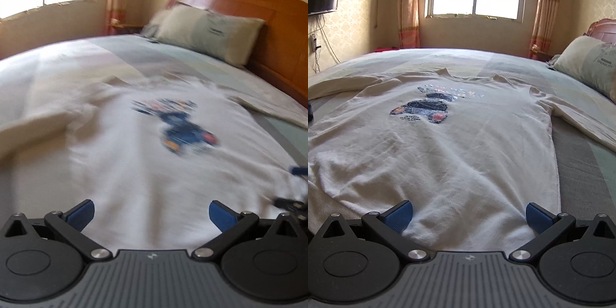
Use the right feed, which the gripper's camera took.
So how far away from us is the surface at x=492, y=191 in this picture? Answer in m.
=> 0.161 m
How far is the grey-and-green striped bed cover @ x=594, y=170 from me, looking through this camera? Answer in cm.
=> 19.4 cm
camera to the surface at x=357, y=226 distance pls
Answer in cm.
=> 7.4 cm
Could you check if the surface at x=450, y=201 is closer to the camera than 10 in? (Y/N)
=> Y
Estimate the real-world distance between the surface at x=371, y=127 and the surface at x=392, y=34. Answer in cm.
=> 287.6 cm
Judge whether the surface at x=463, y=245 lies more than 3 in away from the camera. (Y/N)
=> Y
